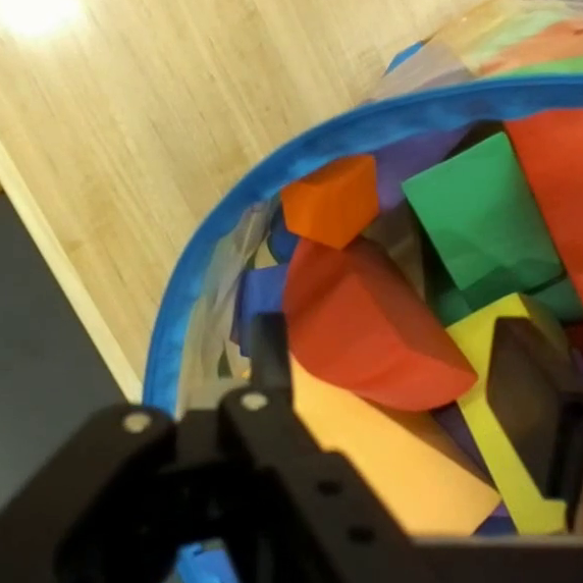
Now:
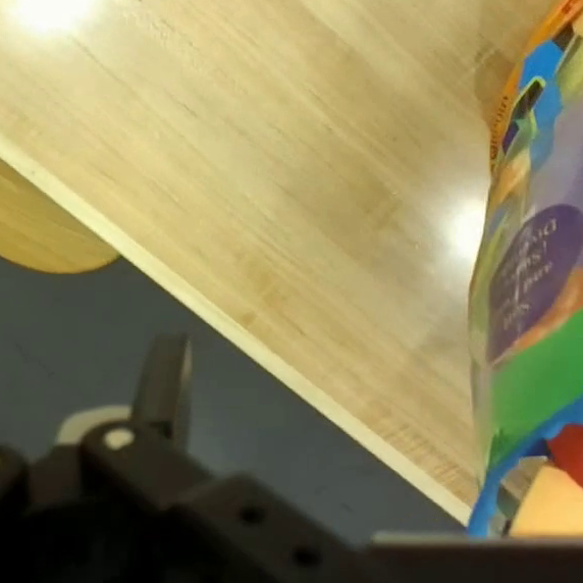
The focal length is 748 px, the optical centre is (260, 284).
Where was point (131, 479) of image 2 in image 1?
on the gripper
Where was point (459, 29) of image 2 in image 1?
[352, 24]
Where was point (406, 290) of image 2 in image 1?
hidden
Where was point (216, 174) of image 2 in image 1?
[94, 86]
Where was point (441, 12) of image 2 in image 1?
[342, 3]
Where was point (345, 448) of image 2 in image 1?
hidden
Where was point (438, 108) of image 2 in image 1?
[313, 92]
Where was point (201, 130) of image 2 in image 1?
[95, 38]
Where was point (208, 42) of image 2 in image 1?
out of view
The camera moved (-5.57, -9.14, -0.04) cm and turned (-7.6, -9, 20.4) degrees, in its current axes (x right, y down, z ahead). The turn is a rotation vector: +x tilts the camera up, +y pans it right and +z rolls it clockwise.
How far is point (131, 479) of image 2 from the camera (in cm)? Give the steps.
Same point in image 1: it moves with the camera, so can't triangulate
Depth by eye ≈ 10.4 cm
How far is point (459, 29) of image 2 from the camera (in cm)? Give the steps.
Same point in image 1: (352, 24)
Lens distortion: small
Corrected for the turn = (352, 24) rotated by (7.6, 9, -20.4) degrees = (357, -138)
Parallax in y = -138 - 29 = -167 px
Pixels from centre = -138 - 284 = -422 px
Depth = (focal length * move down - pixels from centre * move ahead) / parallax = (748 * (-9.14) - (-422) * (-0.04)) / (-167) = (-6836.72 - 16.88) / (-167) = -6853.6 / (-167) = 41.0 cm
